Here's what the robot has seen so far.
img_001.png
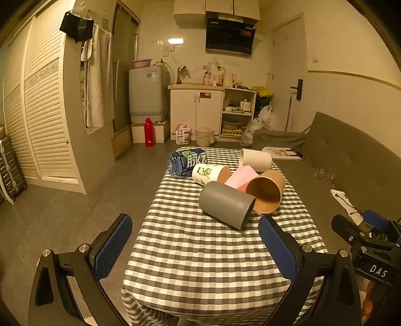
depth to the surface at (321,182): 0.781 m
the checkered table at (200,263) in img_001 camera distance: 0.218 m
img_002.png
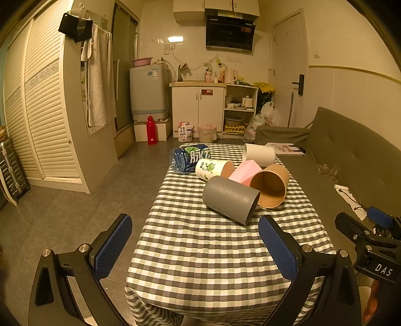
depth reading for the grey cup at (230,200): 0.265 m
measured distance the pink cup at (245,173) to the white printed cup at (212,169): 0.075 m
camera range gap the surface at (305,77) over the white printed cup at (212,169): 0.752 m
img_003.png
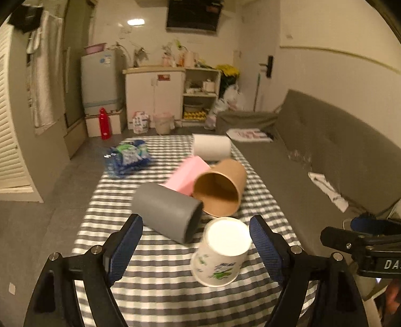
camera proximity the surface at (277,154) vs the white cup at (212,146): The white cup at (212,146)
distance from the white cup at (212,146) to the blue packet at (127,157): 0.207 m
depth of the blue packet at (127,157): 0.343 m
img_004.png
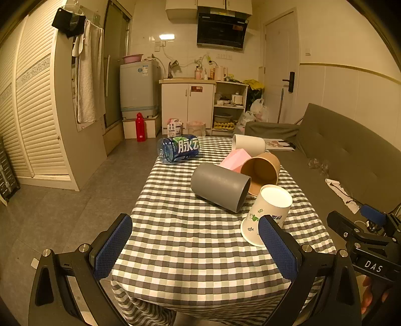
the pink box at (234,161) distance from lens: 0.335 m
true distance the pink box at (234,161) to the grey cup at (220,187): 0.102 m
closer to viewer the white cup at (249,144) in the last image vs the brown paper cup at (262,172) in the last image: The brown paper cup
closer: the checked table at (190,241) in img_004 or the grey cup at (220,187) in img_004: The checked table
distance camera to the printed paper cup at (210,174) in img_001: 0.360 m
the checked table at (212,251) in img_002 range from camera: 0.230 m
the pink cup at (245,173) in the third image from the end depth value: 0.340 m
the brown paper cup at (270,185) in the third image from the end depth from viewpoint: 0.369 m
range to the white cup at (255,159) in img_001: 0.448 m
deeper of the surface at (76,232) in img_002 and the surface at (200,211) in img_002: The surface at (76,232) in img_002
